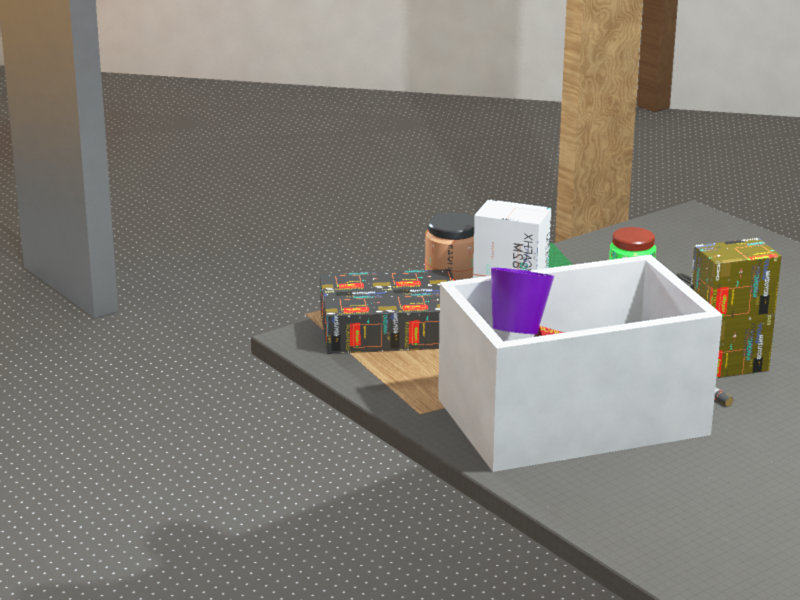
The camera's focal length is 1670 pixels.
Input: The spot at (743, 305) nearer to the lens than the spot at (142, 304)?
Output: yes
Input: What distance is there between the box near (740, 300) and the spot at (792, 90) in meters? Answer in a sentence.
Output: The distance from the box near (740, 300) to the spot at (792, 90) is 3.48m.
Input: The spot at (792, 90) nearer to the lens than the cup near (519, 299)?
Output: no
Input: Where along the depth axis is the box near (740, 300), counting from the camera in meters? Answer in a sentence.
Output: The camera depth at the box near (740, 300) is 2.24m.
